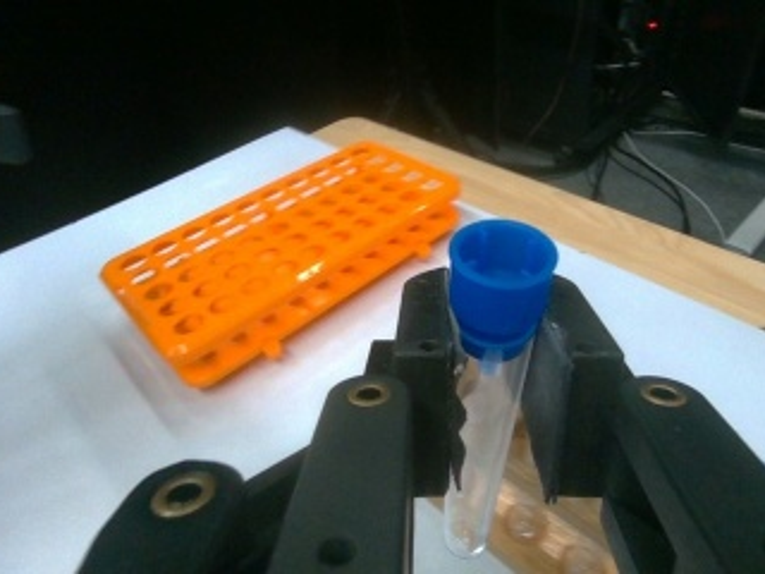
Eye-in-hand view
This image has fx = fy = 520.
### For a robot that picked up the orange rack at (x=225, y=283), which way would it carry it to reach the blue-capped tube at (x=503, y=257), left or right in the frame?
right

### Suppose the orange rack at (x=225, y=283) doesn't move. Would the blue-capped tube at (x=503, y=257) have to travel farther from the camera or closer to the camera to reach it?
farther

